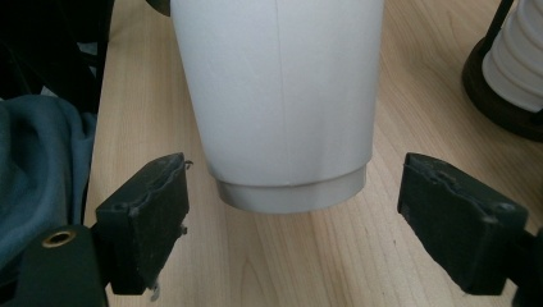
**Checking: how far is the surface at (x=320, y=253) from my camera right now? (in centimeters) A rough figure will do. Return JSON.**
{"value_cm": 18}

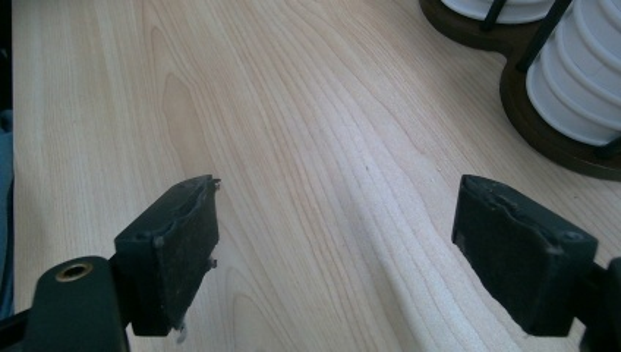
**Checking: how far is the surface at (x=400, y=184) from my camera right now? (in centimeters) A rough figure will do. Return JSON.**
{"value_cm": 18}

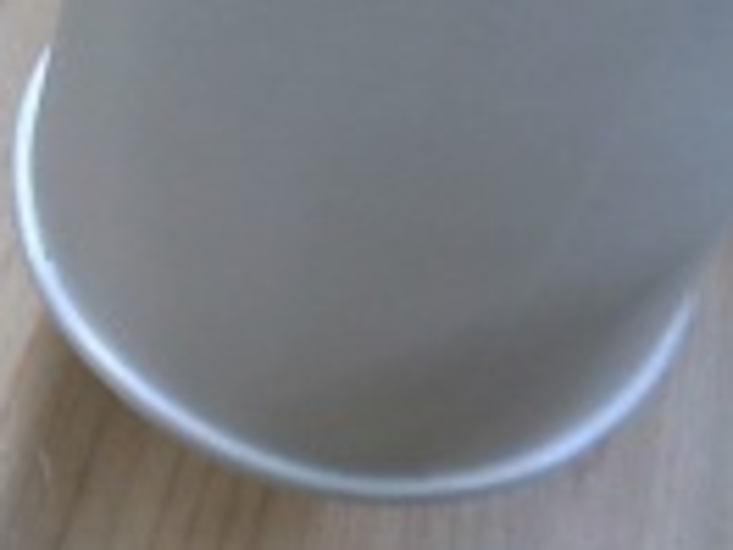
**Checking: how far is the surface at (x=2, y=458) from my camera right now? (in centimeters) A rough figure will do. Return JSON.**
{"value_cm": 16}

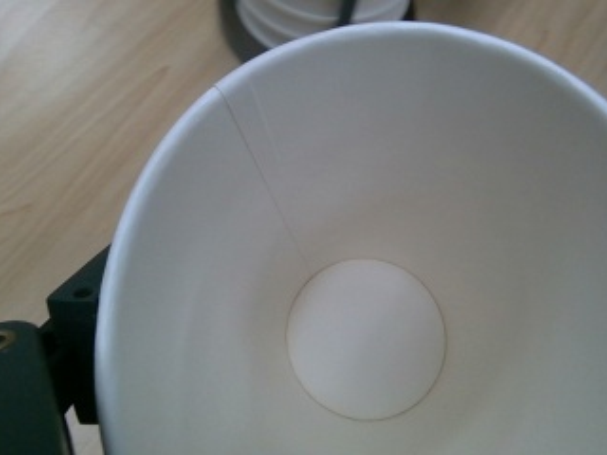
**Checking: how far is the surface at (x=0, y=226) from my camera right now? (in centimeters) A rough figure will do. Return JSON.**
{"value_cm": 18}

